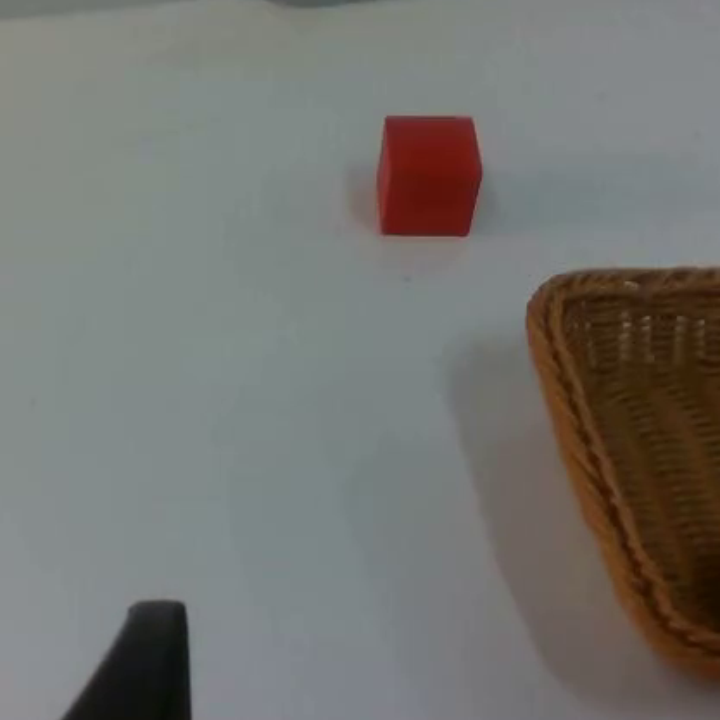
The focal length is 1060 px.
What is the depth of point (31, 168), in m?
0.649
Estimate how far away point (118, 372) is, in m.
0.538
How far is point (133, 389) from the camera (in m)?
0.530
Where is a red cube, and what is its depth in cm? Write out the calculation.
Pixel: (432, 168)
Opposite edges: (429, 118), (429, 235)
Span in the image = 235 − 118 = 117 px
Real span ≈ 6.5 cm
Depth = focal length × real span / span in the image = 1060 × 6.5 / 117 = 58.9 cm
